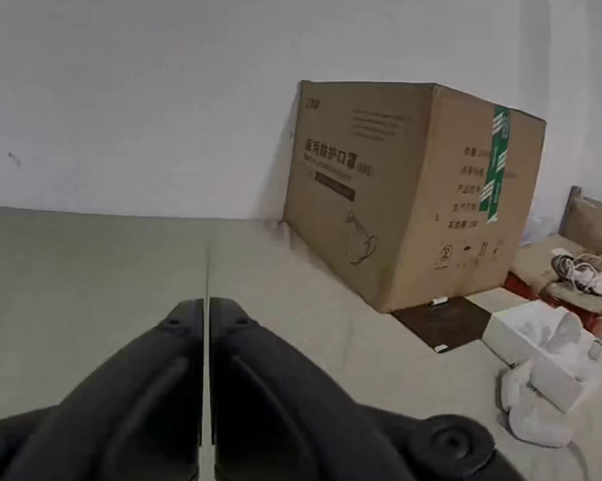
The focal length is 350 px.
How much is the distance from the spot at (100,144) to the spot at (230,96) (mm)? Tell me briefly.
About 433 mm, straight-line.
The spot at (393,290) is how far from the spot at (58,217) (mm)? Answer in a sentence.
I get 927 mm.
Check whether the distance from the camera to the spot at (230,96) exceeds 2000 mm.
No
What distance is the spot at (393,290) from the camera at (mm)? Tell me briefly.
Around 763 mm.
Let me know the depth of the spot at (58,217). (in mm) Answer in a sentence.
Its depth is about 852 mm.
The spot at (100,144) — depth (mm)? Answer in a sentence.
It's roughly 873 mm from the lens.
Camera distance of the spot at (395,398) (mm)? Tell me briefly.
Roughly 533 mm.
